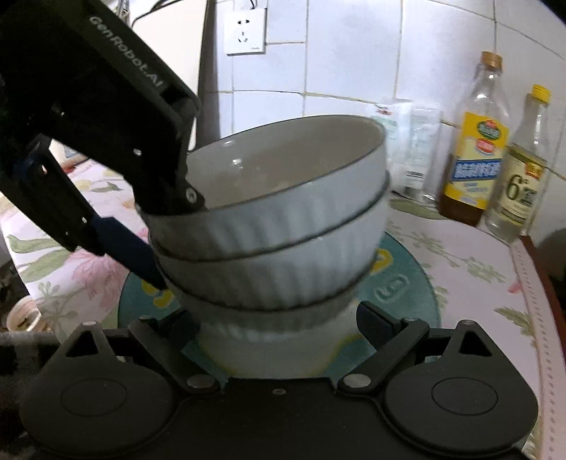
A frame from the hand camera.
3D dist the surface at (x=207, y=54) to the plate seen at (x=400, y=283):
52.1 cm
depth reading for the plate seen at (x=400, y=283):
17.2 cm
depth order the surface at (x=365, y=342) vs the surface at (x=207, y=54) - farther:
the surface at (x=207, y=54)
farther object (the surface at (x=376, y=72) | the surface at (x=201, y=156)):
the surface at (x=376, y=72)
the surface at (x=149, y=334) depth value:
7.7 cm
